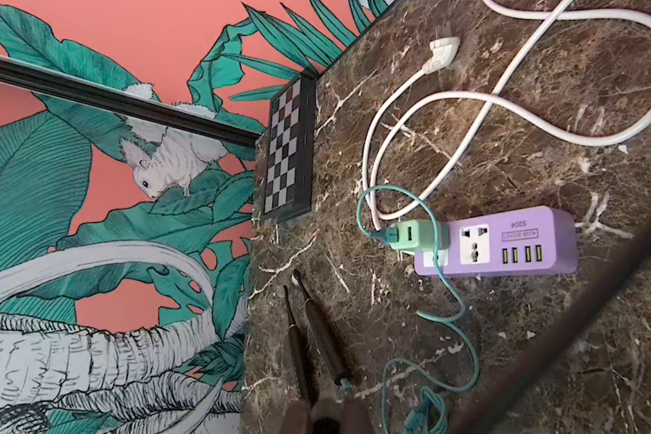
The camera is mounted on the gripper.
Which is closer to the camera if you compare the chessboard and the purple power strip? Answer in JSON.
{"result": "purple power strip"}
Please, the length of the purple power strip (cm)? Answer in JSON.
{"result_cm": 11.1}
